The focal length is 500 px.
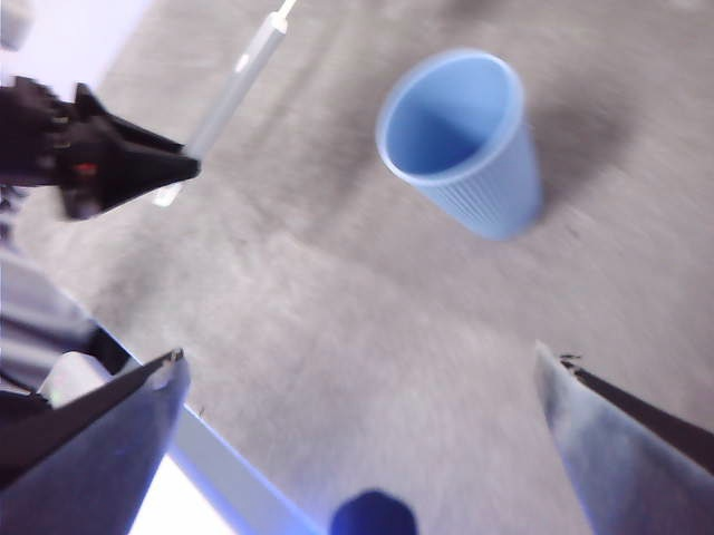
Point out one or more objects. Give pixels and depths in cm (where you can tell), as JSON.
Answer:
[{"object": "brush handle", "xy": [237, 81]}, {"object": "cup", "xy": [463, 138], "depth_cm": 34.3}]

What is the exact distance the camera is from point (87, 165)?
31.4 cm

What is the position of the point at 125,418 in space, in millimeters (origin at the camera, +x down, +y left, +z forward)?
(30, 47, 99)

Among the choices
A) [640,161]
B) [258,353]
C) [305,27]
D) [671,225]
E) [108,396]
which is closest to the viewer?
[108,396]

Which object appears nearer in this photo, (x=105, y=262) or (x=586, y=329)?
(x=586, y=329)

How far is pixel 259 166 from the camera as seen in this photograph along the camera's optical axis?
515 mm

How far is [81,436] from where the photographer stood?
0.086 m

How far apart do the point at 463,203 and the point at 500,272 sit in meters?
0.076

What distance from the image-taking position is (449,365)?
34.0 cm

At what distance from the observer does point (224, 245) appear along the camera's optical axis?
0.498m

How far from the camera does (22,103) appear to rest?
301mm

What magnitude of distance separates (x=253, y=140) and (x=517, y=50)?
0.904 ft

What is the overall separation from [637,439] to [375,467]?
27.0 cm

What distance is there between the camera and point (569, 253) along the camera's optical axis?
326 millimetres

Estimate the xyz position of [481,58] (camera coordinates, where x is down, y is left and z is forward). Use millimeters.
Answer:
(-116, -64, 281)

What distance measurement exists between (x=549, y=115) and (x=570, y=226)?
3.64 inches

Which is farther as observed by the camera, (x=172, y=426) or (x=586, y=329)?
(x=586, y=329)

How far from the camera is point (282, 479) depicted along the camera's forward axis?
369mm
